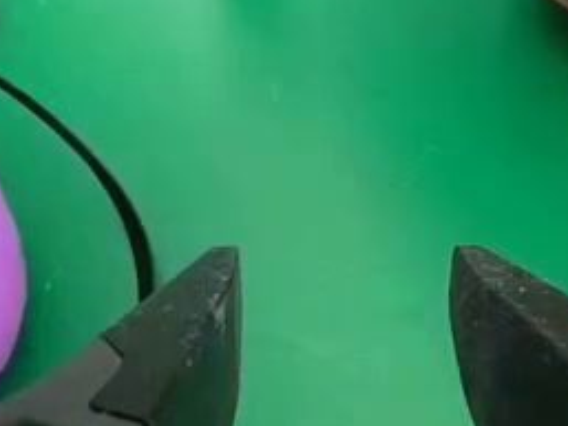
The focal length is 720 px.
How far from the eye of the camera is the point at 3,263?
27.4 cm

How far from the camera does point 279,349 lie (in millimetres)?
315

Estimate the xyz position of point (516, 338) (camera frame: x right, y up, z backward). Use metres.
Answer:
(0.027, -0.014, -0.084)

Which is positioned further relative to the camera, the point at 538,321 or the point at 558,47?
the point at 558,47

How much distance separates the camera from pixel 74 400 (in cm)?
6.2

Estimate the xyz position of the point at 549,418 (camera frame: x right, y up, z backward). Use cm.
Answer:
(2.8, -2.2, -7.8)

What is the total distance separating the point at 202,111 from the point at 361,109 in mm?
84

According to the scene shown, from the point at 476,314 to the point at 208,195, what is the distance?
0.874ft

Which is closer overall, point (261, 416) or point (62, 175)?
point (261, 416)

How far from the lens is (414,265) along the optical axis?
1.094 ft

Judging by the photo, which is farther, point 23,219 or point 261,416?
point 23,219

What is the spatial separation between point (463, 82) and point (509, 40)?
0.141 feet

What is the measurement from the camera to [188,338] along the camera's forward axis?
0.243 feet

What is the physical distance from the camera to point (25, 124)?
37.8cm

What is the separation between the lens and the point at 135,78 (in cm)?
39.2

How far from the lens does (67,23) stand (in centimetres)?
41.5

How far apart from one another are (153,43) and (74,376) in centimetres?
36.1
